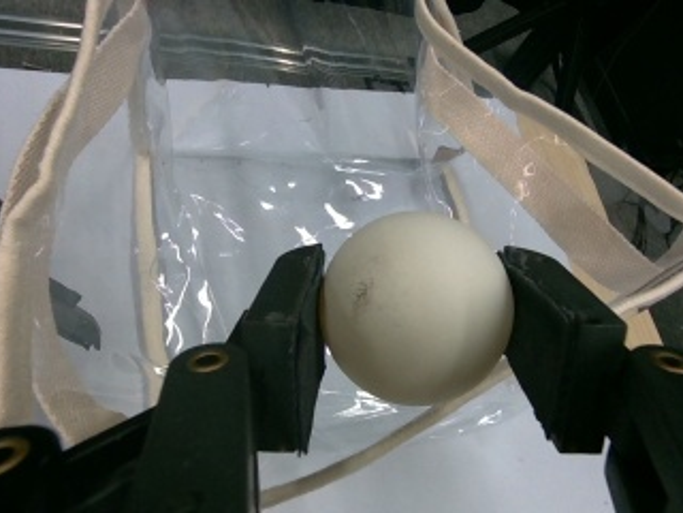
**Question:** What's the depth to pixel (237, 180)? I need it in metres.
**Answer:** 0.345 m.

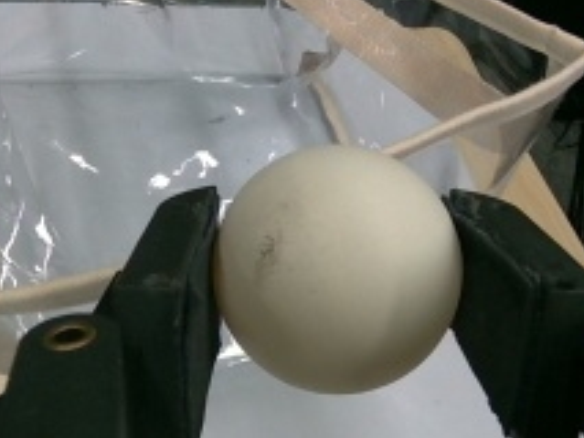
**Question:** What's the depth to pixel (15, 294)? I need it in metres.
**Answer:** 0.127 m.

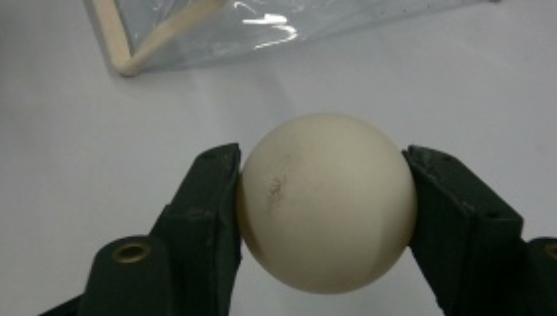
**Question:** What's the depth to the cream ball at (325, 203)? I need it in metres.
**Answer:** 0.068 m.

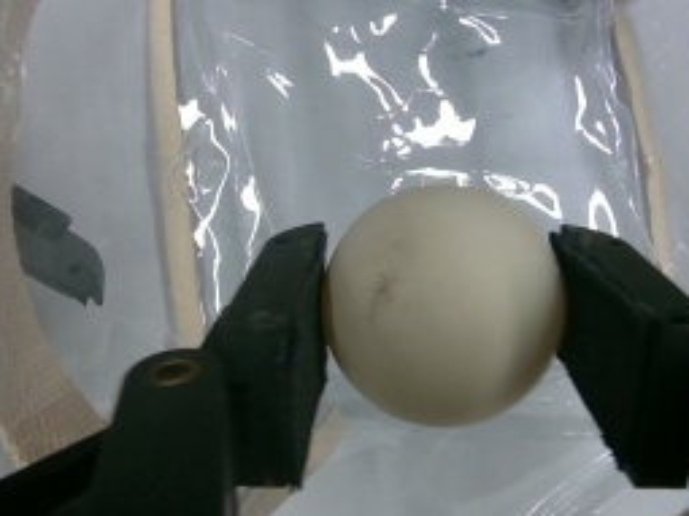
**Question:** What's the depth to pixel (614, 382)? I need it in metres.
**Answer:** 0.074 m.

